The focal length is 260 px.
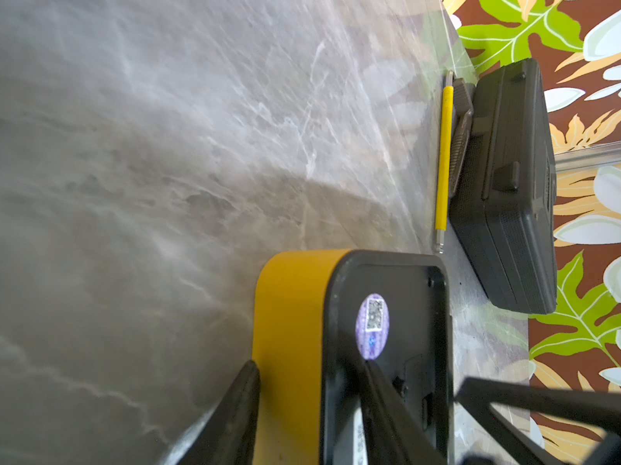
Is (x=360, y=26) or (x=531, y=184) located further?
(x=531, y=184)

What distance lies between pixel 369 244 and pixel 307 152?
0.227 feet

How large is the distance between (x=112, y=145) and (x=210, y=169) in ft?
0.098

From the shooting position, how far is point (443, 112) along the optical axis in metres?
0.260

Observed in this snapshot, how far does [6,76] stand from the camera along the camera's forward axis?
63mm

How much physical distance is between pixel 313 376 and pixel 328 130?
0.115 metres

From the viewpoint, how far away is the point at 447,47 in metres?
0.286

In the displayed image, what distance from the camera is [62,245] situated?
69 millimetres

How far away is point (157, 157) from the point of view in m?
0.085

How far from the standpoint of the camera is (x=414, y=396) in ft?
0.398

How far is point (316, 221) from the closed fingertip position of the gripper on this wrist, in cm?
6.8

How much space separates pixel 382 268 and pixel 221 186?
0.070 meters

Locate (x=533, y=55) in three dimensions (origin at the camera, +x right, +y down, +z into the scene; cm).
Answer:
(32.0, -23.8, 37.5)

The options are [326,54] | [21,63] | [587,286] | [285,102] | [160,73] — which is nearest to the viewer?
[21,63]

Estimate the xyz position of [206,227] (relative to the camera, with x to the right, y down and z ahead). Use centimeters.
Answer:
(-3.8, -0.2, 9.5)

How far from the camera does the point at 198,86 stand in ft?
0.313

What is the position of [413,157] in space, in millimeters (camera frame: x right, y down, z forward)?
(84, -58, 215)

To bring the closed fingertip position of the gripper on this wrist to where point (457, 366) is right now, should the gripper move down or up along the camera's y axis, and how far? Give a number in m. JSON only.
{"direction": "down", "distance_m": 0.075}

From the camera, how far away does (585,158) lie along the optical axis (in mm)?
570

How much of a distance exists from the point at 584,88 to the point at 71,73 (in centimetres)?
63.5

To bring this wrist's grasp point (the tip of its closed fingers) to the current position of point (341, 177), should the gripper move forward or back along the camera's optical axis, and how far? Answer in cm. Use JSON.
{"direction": "forward", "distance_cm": 5.5}

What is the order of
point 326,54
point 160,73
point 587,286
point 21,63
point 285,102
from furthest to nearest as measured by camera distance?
point 587,286, point 326,54, point 285,102, point 160,73, point 21,63

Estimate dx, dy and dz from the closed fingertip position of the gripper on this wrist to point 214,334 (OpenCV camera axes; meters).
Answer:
(-0.034, -0.014, 0.000)

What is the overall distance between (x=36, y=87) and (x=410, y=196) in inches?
8.13

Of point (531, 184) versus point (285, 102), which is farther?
point (531, 184)

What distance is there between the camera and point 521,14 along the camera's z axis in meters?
0.325

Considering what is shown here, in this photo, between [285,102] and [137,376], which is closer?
[137,376]
